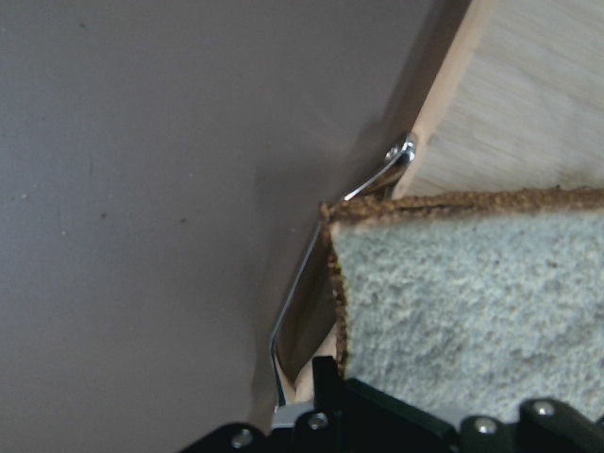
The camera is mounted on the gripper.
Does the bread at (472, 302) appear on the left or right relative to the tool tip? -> right
